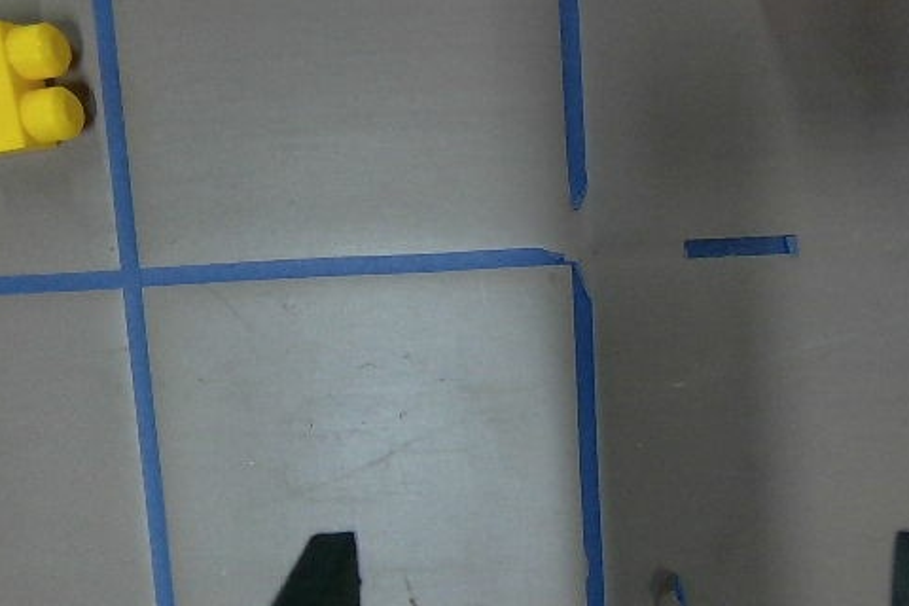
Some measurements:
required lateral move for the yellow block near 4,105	left
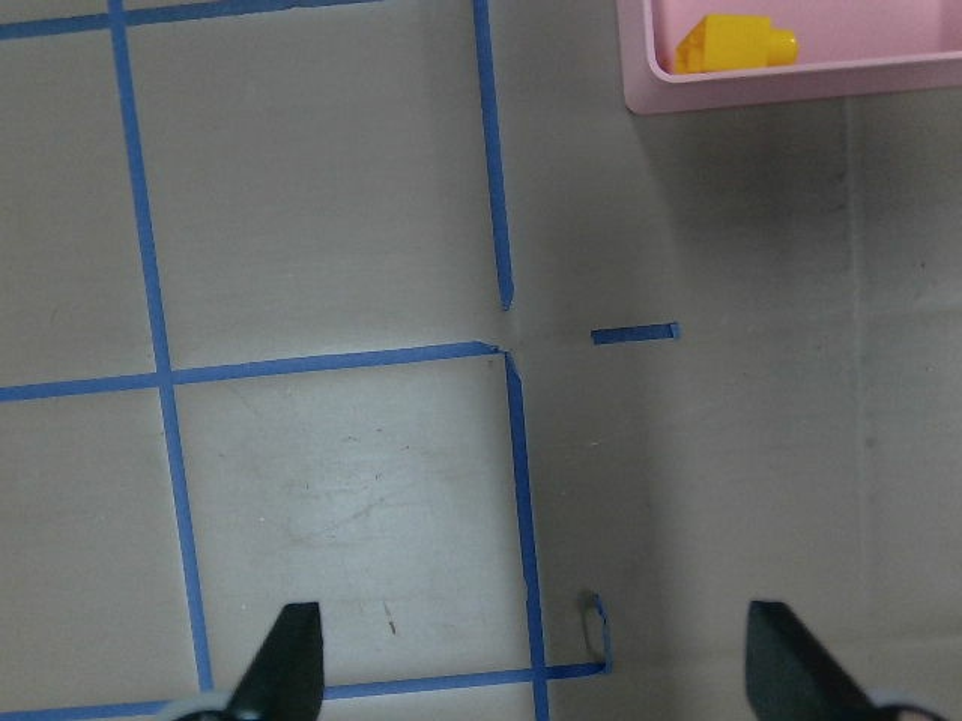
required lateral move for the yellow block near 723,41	right
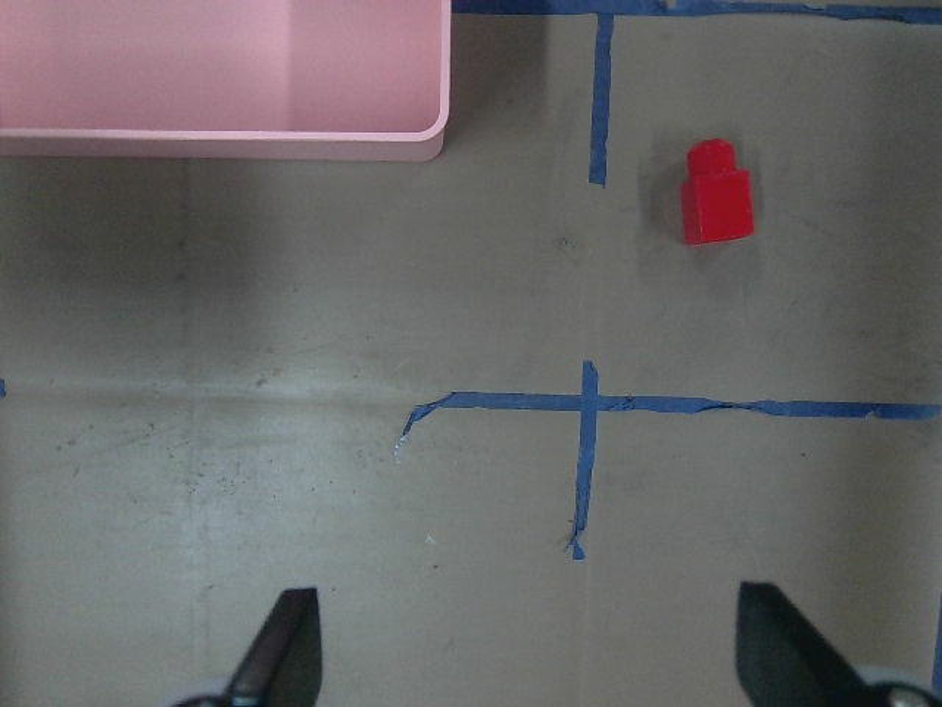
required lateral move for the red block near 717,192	right
